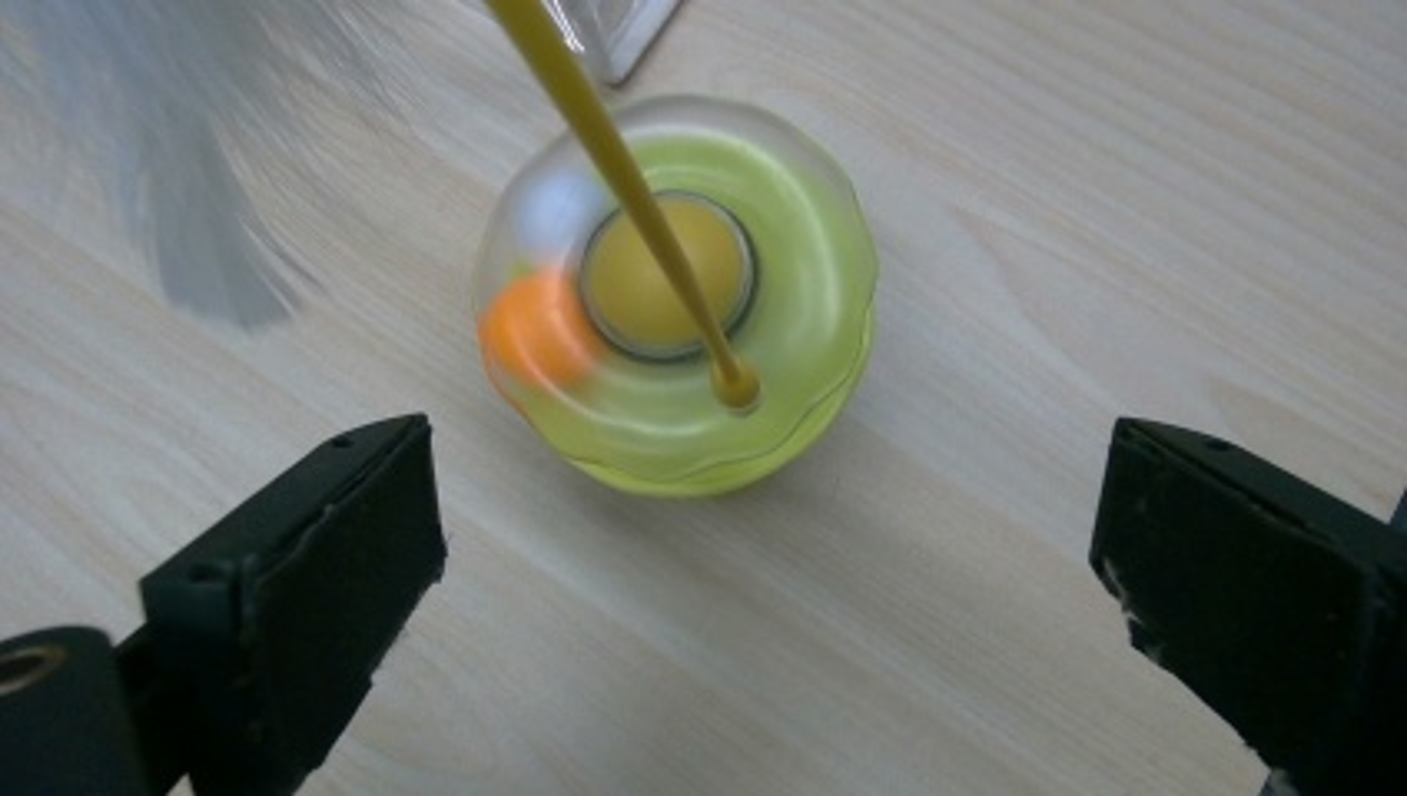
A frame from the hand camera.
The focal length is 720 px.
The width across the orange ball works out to 0.024 meters.
